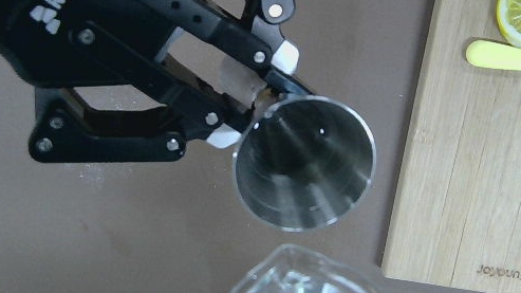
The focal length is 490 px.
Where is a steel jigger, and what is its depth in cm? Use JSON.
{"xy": [304, 164], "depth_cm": 18.8}
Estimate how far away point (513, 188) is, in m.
0.45
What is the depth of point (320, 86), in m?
0.45
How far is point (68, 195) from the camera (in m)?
0.48
